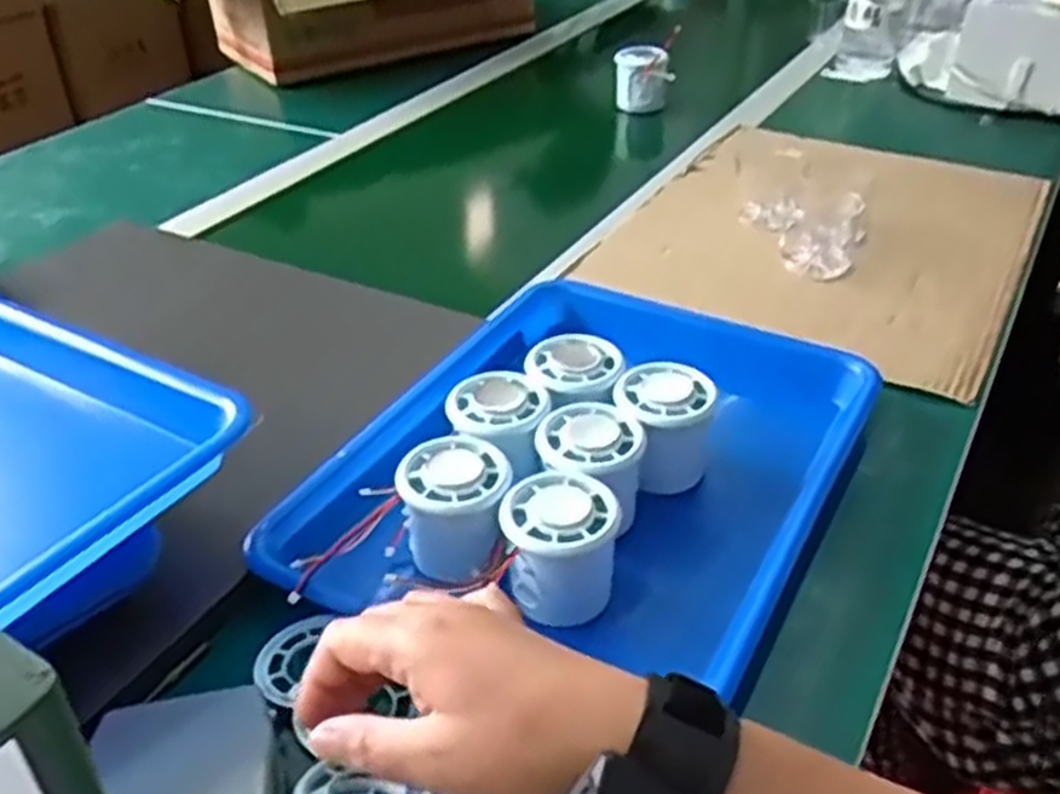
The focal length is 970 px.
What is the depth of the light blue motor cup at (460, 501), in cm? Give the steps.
Edge pixels: (453, 434), (453, 585)
Physical size: about 7.6 cm
Apparent size = 585 - 434 = 151 px
Distance from the camera = focal length * physical size / apparent size = 970 * 7.6 / 151 = 48.8 cm
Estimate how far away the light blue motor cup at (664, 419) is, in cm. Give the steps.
Edge pixels: (664, 361), (664, 495)
Physical size: about 7.6 cm
Apparent size = 495 - 361 = 134 px
Distance from the camera = focal length * physical size / apparent size = 970 * 7.6 / 134 = 55.0 cm
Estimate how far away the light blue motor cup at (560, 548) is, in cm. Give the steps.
Edge pixels: (557, 469), (557, 627)
Physical size: about 7.7 cm
Apparent size = 627 - 469 = 158 px
Distance from the camera = focal length * physical size / apparent size = 970 * 7.7 / 158 = 47.3 cm
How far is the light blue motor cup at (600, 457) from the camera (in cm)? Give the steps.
Edge pixels: (537, 427), (634, 518)
Physical size: about 7.1 cm
Apparent size = sqrt((634 - 537)^2 + (518 - 427)^2) = 133 px
Distance from the camera = focal length * physical size / apparent size = 970 * 7.1 / 133 = 51.8 cm
